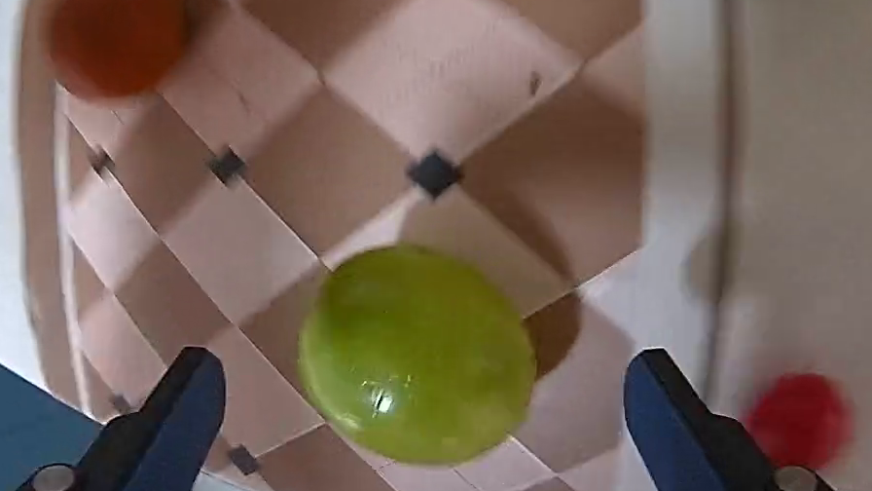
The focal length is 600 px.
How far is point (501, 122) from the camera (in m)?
0.17
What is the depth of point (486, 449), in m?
0.14
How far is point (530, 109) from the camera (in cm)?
16.5
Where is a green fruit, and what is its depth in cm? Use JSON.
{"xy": [417, 358], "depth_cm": 13.4}
